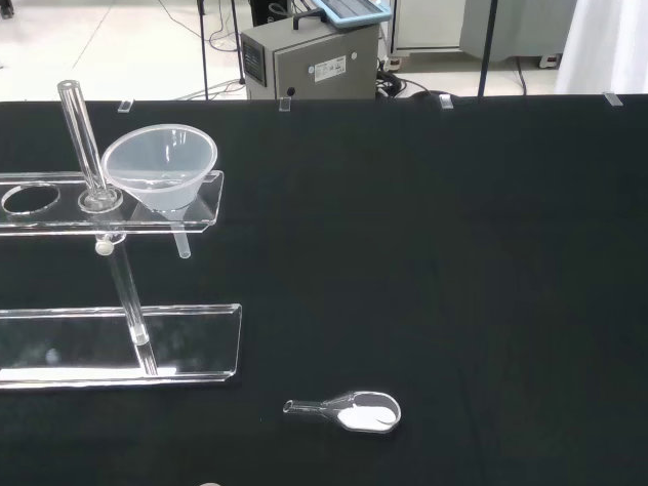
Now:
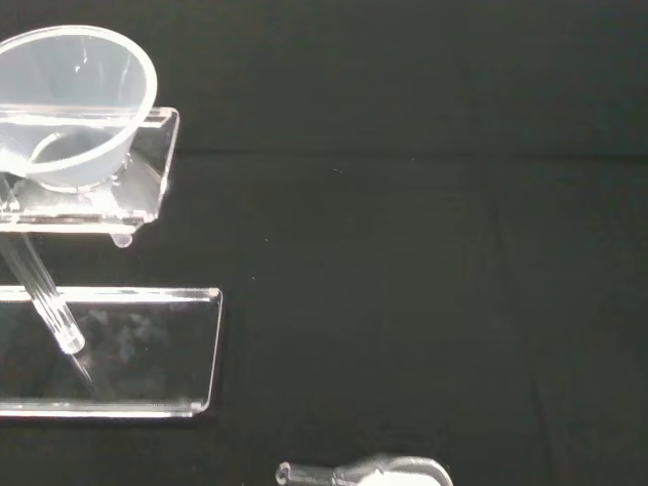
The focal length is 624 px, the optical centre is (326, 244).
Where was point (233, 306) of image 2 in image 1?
[249, 315]
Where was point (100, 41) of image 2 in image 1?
[185, 132]
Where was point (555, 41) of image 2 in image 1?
[476, 144]
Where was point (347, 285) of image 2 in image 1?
[328, 301]
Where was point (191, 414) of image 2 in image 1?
[223, 379]
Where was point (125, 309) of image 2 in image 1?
[176, 318]
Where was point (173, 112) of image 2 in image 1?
[220, 173]
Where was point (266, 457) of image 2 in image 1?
[275, 403]
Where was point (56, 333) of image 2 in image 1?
[131, 328]
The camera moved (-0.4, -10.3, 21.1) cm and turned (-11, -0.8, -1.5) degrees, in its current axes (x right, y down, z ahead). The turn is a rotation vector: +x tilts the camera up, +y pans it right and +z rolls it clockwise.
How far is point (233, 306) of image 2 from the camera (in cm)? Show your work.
Match in image 1: (249, 315)
Lens distortion: small
Without the rotation = (249, 315) rotated by (11, 0.8, 1.5) degrees = (258, 193)
Shift in y = 193 - 306 = -113 px
Pixels from centre = 193 - 244 = -51 px
Depth = (focal length * move down - pixels from centre * move ahead) / shift = (624 * (-10.3) - (-51) * 21.1) / (-113) = (-6427.2 - (-1076.1)) / (-113) = -5351.1 / (-113) = 47.4 cm
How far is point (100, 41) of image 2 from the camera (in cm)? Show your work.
Match in image 1: (185, 132)
Lens distortion: small
Without the rotation = (185, 132) rotated by (11, 0.8, 1.5) degrees = (191, -1)
Shift in x = 191 - 100 = 91 px
Pixels from centre = 191 - 326 = -135 px
Depth = (focal length * move right - pixels from centre * move ahead) / shift = (624 * (-0.4) - (-135) * 21.1) / 91 = (-249.6 - (-2848.5)) / 91 = 2598.9 / 91 = 28.6 cm
